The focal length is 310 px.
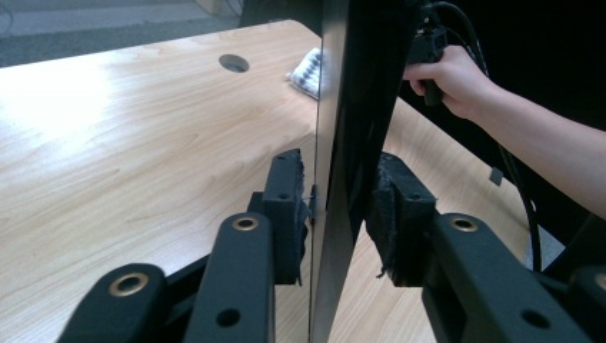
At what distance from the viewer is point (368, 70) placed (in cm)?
6.9

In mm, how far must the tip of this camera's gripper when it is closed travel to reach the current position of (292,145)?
315

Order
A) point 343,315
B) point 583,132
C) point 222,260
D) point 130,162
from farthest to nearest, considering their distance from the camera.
point 583,132 > point 130,162 > point 343,315 > point 222,260

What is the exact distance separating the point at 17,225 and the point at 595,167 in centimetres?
58.1

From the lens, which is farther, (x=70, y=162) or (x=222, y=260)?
(x=70, y=162)

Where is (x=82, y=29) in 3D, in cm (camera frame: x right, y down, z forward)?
(-101.1, -65.3, 141.0)

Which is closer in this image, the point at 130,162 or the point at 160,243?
the point at 160,243

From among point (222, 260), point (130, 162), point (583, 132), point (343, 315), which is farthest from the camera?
point (583, 132)

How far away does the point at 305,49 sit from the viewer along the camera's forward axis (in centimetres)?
60.8

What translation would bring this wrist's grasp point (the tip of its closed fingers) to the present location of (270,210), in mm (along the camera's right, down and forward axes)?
(-18, 8, -30)

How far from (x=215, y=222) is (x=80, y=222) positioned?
11.5cm

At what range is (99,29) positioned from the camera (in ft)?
4.76

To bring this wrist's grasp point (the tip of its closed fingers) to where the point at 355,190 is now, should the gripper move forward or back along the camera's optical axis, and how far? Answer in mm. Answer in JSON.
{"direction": "back", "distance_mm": 25}

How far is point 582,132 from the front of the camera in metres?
0.36

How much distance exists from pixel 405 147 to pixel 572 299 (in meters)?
0.47

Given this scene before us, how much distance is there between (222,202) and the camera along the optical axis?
331 mm

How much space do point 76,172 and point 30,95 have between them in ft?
0.39

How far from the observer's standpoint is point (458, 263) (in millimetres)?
63

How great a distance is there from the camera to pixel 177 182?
0.33 m

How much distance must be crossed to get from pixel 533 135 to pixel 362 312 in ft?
0.97

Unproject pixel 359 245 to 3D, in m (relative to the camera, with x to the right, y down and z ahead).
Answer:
(0.065, 0.085, 0.358)

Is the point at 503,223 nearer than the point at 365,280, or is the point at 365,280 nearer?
the point at 365,280

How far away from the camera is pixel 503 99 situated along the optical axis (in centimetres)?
38.1

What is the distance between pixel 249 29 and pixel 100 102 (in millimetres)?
324

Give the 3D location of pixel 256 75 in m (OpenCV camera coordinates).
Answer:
(-0.074, -0.155, 0.499)

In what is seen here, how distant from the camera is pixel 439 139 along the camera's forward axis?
56.3 cm

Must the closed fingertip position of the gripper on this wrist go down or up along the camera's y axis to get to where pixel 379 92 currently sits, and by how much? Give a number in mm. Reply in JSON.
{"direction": "up", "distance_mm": 20}
